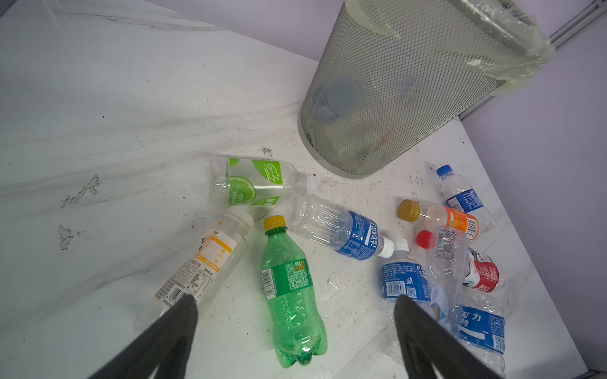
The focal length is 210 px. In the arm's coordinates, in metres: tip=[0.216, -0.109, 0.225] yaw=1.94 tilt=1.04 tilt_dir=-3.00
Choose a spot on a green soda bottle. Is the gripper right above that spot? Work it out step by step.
Green soda bottle: at (300, 333)
Where the gripper would land: (234, 318)
Error right in the image ≈ 0.065 m
Error up in the image ≈ -0.015 m
Image right, in the arm's axes = (cos(yaw), sin(yaw)) = (cos(1.94), sin(1.94)) = (-0.361, 0.933)
Image up, in the arm's axes = (-sin(yaw), cos(yaw)) = (-0.933, -0.361)
Move = error right × image right + error up × image up = 0.065 × (-0.361, 0.933) + (-0.015) × (-0.933, -0.361) = (-0.009, 0.066) m
Goal = tip + move = (0.216, -0.109) + (-0.009, 0.066) = (0.207, -0.043) m
Distance to move = √((-0.009)² + 0.066²) = 0.067 m
Lined up (within 0.02 m)? 0.067 ≥ 0.02, so no
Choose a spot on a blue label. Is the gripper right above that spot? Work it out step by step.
Blue label: at (481, 329)
Where the gripper would land: (234, 318)
Error right in the image ≈ 0.358 m
Error up in the image ≈ -0.017 m
Image right, in the arm's axes = (cos(yaw), sin(yaw)) = (cos(1.94), sin(1.94)) = (-0.361, 0.933)
Image up, in the arm's axes = (-sin(yaw), cos(yaw)) = (-0.933, -0.361)
Move = error right × image right + error up × image up = 0.358 × (-0.361, 0.933) + (-0.017) × (-0.933, -0.361) = (-0.113, 0.340) m
Goal = tip + move = (0.216, -0.109) + (-0.113, 0.340) = (0.103, 0.231) m
Distance to move = √((-0.113)² + 0.340²) = 0.358 m
Lined up (within 0.02 m)? 0.358 ≥ 0.02, so no
